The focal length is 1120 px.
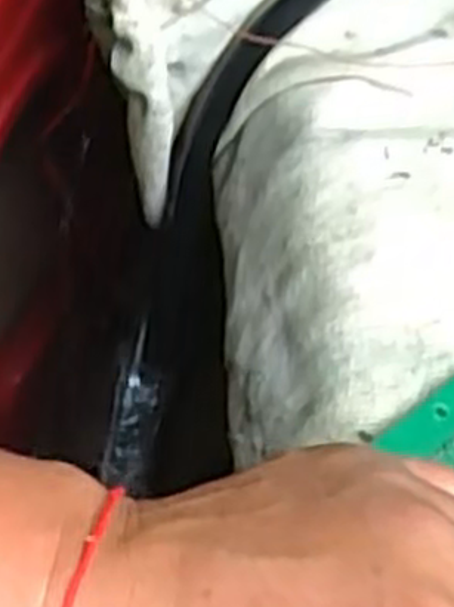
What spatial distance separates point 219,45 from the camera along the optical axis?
41.4cm

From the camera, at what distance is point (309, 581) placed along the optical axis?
23.9cm

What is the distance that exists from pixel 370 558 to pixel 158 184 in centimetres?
25.0

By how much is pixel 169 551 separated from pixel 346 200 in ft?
0.519

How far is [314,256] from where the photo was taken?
37.1cm

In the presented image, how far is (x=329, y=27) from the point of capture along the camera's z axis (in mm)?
400

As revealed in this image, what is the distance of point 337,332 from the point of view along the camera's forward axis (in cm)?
35.7

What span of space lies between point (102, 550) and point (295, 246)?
0.509 ft

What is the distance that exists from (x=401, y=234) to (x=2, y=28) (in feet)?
1.269

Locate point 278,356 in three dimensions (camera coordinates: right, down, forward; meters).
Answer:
(0.017, 0.018, 0.382)

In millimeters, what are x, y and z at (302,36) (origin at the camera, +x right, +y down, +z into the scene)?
(26, -94, 399)

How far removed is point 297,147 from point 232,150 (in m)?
0.051

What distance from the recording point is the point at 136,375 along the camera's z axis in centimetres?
50.8

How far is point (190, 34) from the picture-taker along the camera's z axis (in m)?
0.407

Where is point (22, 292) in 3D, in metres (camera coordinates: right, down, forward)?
(-0.171, -0.009, 0.924)

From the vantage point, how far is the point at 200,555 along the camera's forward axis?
25.0 centimetres

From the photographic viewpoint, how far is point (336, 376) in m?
0.352
